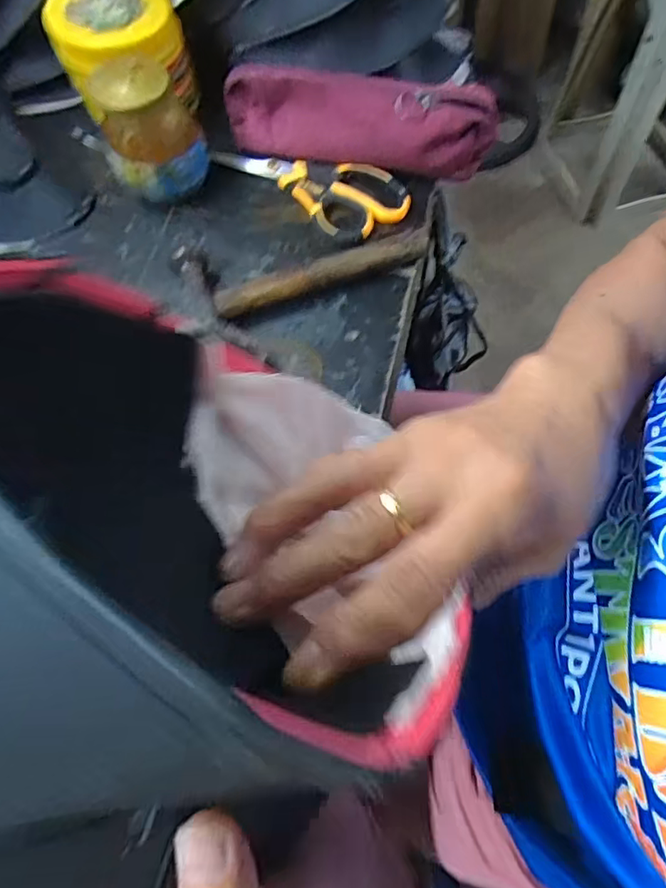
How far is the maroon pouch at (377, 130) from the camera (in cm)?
48.5
